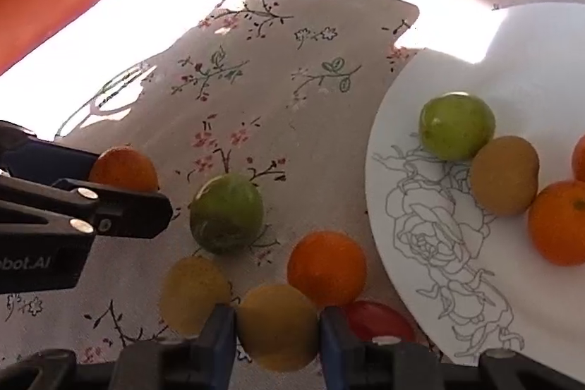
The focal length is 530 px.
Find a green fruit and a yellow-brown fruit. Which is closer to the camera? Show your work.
Green fruit: pixel (226, 212), depth: about 20.2 cm
Yellow-brown fruit: pixel (279, 327), depth: about 13.8 cm
Compare the depths: 13.8 < 20.2
Closer: yellow-brown fruit
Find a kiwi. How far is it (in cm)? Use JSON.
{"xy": [503, 175], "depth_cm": 17.8}
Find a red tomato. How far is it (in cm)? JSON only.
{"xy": [378, 321], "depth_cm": 17.3}
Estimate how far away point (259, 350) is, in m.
0.138
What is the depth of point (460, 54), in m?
0.230
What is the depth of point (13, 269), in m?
0.122
